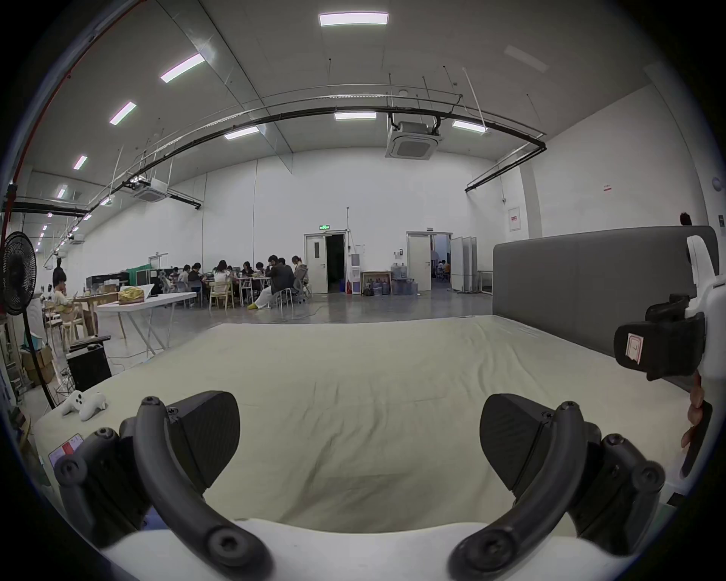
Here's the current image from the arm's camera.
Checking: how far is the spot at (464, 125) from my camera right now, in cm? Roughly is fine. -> 478
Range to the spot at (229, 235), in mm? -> 6916
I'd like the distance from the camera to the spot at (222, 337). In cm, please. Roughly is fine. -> 103
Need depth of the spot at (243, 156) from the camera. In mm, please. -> 6127
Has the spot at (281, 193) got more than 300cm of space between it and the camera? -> Yep.
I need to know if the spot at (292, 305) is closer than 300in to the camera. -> Yep.
